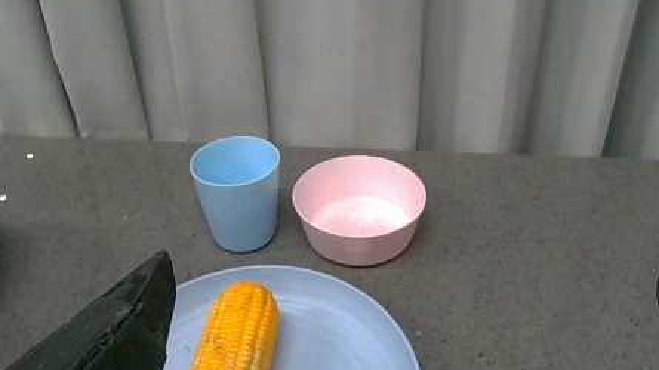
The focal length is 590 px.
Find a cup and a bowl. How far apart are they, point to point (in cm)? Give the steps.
Cup: at (234, 170), depth: about 55.3 cm
Bowl: at (360, 202), depth: about 58.5 cm
Difference in the image plane: about 12.2 cm
Depth difference = 58.5 - 55.3 = 3.2 cm
Distance = sqrt(difference in the image plane^2 + depth difference^2) = sqrt(12.2^2 + 3.2^2) = 12.6 cm
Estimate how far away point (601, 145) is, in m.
0.676
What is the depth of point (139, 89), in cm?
68.6
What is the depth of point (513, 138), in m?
0.690
